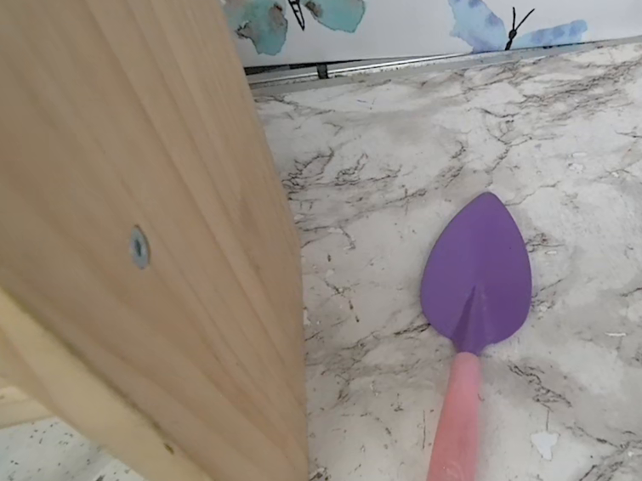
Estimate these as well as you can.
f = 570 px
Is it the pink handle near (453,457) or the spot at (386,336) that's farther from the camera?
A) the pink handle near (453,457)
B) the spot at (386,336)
B
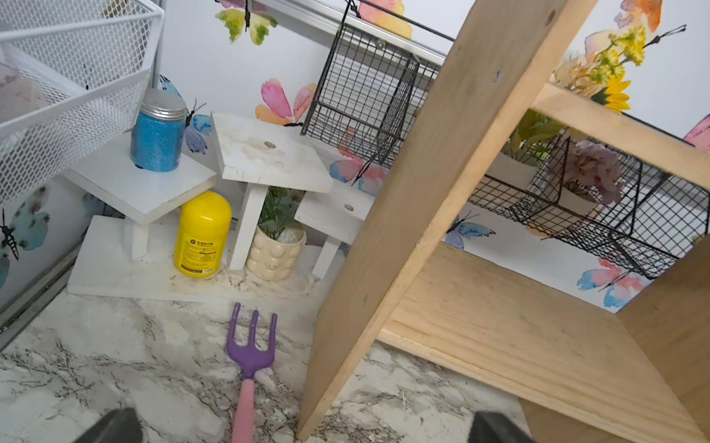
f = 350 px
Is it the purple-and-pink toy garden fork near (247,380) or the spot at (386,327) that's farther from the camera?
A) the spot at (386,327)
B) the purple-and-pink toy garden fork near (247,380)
B
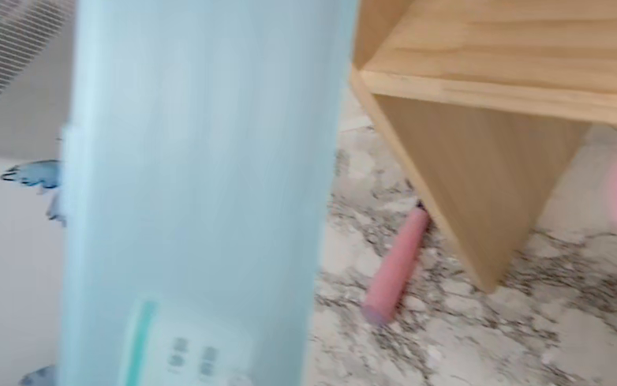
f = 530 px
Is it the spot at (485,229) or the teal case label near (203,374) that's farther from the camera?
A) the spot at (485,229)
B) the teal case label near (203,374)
A
